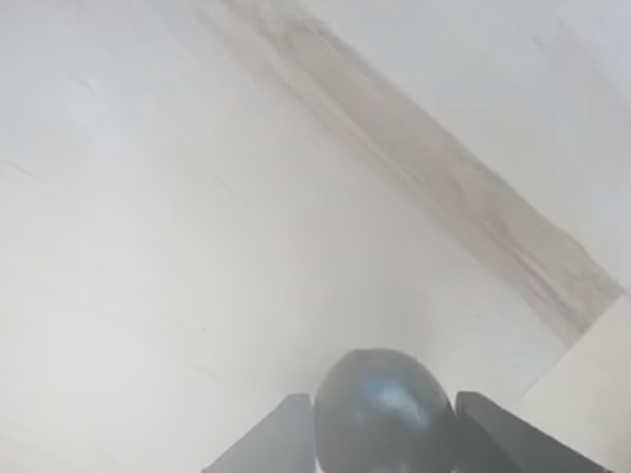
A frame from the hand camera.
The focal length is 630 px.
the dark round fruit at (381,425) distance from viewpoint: 10 cm.
